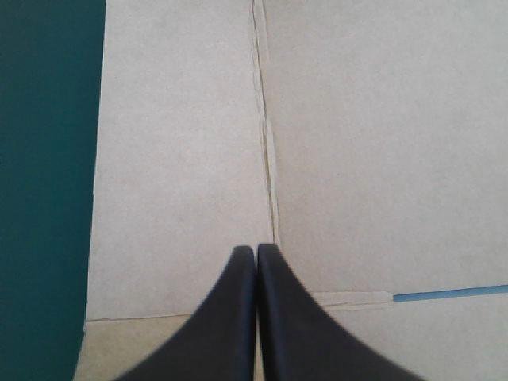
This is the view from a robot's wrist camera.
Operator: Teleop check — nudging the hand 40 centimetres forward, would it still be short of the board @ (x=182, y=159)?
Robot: Nope
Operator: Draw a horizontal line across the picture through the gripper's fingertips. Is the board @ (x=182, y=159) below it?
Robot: Nope.
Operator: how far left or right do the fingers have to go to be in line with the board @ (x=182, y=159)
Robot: The TCP must translate sideways to align with the board @ (x=182, y=159), by 4.6 centimetres left.
